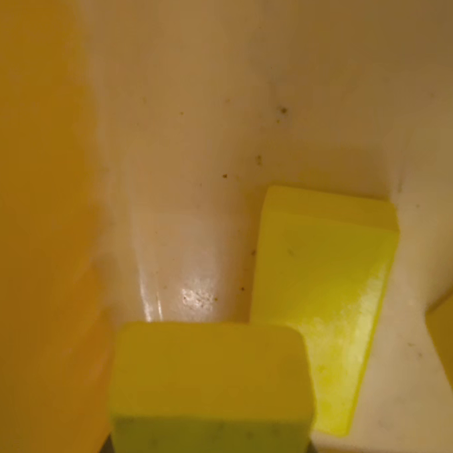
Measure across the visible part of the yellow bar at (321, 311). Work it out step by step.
Actual span ≈ 3.0 cm
Edges: (252, 299), (377, 321)
Span in the image = √((377 - 252)² + (321 - 299)²) = 127 px
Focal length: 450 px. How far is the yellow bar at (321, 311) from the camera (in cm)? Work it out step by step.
Distance = focal length × actual span / span in the image = 450 × 3.0 / 127 = 10.6 cm
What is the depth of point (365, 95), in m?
0.103
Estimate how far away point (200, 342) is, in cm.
7.5
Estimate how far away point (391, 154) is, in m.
0.107
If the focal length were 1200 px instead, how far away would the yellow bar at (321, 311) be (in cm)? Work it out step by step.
Distance = focal length × actual span / span in the image = 1200 × 3.0 / 127 = 28.3 cm
